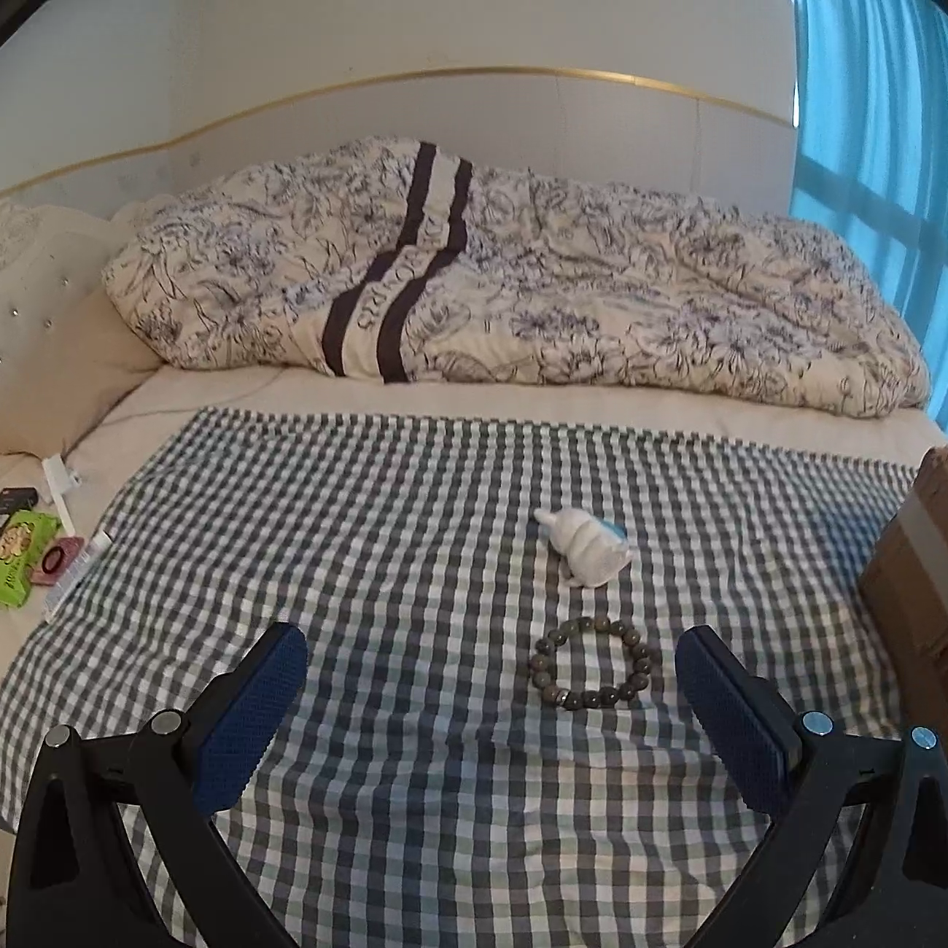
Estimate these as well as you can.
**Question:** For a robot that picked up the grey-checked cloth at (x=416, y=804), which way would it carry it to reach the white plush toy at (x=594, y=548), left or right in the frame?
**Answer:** Right.

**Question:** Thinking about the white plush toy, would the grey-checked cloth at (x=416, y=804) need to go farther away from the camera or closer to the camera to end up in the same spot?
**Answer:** Farther.

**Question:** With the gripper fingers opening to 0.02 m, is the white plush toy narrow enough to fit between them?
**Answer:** Nope.

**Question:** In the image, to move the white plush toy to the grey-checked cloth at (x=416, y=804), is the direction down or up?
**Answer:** Down.

